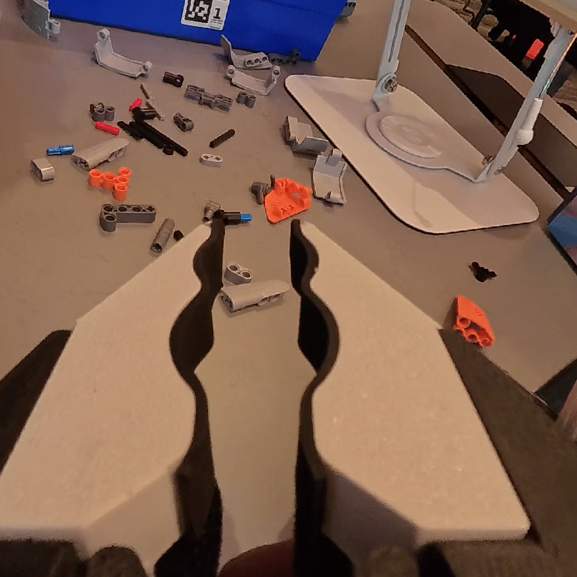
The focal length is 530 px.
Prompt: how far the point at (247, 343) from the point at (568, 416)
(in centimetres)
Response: Around 14.6 centimetres.

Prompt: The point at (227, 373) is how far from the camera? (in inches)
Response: 10.0 inches or so.

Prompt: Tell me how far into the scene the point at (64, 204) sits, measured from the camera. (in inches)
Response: About 11.5 inches.

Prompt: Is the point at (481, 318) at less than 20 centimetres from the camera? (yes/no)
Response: no

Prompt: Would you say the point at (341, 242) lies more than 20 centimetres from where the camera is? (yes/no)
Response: yes

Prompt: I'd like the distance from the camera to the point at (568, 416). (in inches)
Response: Looks like 7.0 inches.

